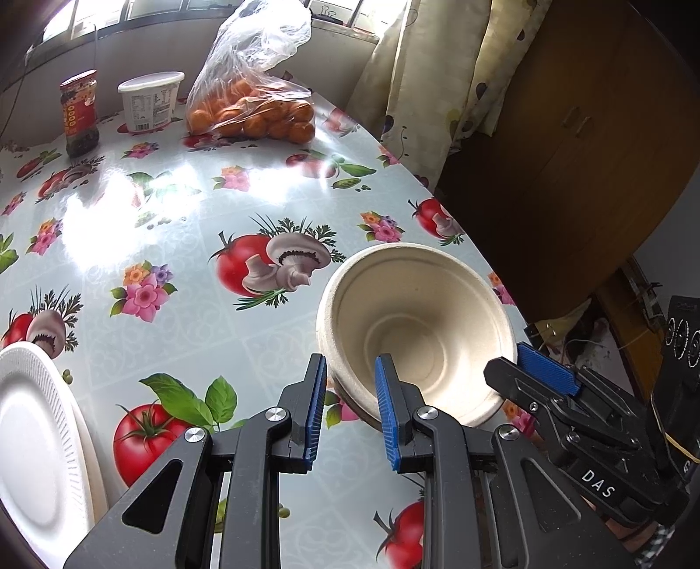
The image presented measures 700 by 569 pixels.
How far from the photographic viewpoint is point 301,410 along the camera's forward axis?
82mm

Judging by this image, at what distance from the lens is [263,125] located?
0.322 m

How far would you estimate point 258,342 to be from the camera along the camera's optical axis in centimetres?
17.7

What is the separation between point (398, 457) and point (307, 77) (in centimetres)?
74.7

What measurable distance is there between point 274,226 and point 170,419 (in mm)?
188

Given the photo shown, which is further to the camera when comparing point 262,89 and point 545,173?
point 545,173

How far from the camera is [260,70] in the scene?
28.2 centimetres

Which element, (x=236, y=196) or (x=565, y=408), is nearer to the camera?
(x=565, y=408)

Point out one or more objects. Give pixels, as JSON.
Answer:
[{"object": "dark jar", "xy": [79, 114]}, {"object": "white tub", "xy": [151, 101]}]

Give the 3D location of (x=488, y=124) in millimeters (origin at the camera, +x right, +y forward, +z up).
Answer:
(491, 712, 594)

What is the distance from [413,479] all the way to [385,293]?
0.136 meters

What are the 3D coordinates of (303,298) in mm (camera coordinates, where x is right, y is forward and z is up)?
(-35, 210, -4)

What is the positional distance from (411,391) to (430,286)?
0.364 ft

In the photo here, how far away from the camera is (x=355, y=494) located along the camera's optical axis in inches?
5.38

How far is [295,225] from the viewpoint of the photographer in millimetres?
254

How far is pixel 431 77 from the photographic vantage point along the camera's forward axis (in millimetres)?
386

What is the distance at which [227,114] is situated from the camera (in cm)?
29.3

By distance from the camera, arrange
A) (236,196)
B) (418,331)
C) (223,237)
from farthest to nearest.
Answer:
(236,196), (223,237), (418,331)
